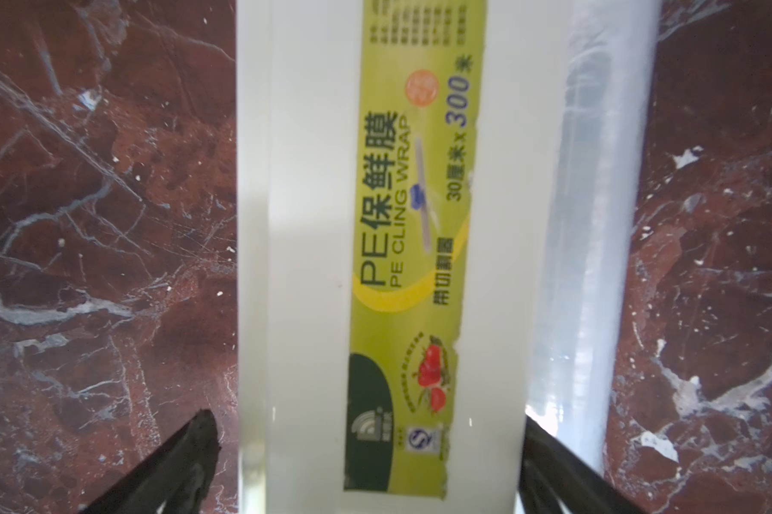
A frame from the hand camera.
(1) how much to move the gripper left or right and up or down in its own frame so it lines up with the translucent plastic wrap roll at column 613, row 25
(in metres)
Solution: Shift 0.127 m to the right and 0.122 m up.
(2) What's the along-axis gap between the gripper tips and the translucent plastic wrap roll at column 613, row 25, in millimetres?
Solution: 125 mm from the fingertips.
